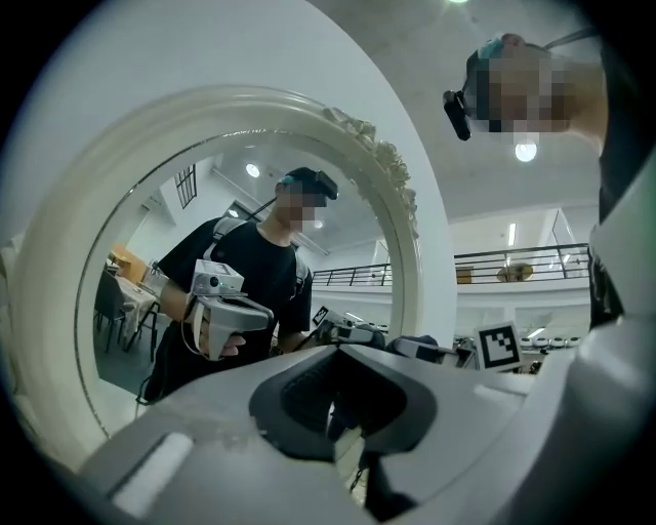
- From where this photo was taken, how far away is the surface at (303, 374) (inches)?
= 2.8
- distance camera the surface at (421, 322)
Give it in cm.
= 31.1
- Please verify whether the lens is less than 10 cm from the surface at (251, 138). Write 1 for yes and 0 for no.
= 0
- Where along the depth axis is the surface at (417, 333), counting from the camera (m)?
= 0.302
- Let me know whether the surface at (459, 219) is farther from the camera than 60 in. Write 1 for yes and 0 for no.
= 1
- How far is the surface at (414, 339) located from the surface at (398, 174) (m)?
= 0.304
